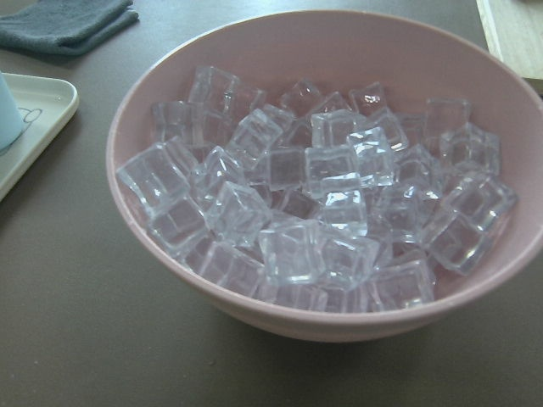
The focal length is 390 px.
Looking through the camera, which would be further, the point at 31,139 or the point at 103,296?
the point at 31,139

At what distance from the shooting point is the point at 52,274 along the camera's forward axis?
0.24 metres

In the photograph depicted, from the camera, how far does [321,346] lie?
213 millimetres

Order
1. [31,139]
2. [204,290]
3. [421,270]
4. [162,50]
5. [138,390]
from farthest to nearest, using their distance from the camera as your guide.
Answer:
1. [162,50]
2. [31,139]
3. [138,390]
4. [421,270]
5. [204,290]

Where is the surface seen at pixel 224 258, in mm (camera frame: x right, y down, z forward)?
(-20, 23, 170)

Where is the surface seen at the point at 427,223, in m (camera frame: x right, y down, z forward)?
(0.077, 0.009, 0.197)

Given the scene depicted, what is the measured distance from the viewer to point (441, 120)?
22.3 centimetres

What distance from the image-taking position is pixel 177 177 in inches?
7.26

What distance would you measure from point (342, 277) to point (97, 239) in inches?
6.83

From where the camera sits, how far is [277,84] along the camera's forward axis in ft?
0.85

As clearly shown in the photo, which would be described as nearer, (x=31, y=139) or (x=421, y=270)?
(x=421, y=270)

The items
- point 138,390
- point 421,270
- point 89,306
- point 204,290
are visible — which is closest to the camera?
point 204,290

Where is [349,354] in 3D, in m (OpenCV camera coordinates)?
(0.041, 0.079, 0.210)

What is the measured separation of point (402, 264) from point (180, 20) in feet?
1.24

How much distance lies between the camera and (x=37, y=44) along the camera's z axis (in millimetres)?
393

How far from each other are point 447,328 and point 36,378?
223 millimetres

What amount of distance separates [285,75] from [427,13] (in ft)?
0.84

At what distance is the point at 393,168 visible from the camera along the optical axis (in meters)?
0.21

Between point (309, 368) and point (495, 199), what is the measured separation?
0.12 metres

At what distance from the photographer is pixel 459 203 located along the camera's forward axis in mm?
188

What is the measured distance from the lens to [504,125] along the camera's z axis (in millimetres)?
196

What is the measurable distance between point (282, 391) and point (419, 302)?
0.09 m

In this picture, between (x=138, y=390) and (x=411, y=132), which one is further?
(x=411, y=132)
